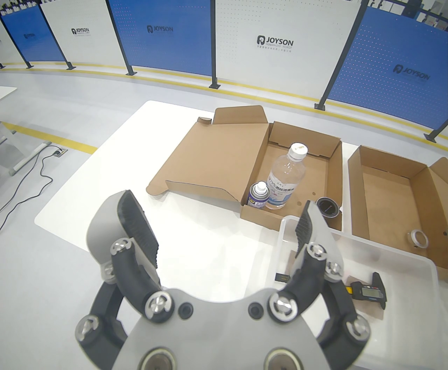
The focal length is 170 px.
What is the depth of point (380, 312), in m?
0.308
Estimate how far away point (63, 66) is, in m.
2.947
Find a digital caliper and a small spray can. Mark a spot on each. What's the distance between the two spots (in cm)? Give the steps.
Digital caliper: pixel (368, 291), depth ≈ 31.4 cm
Small spray can: pixel (258, 197), depth ≈ 34.3 cm
Difference across the image ≈ 29.1 cm
Depth difference = 34.3 − 31.4 = 2.9 cm
Straight-line distance = √(difference across the image² + depth difference²) = √(29.1² + 2.9²) = 29.2 cm
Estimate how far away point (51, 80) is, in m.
2.624
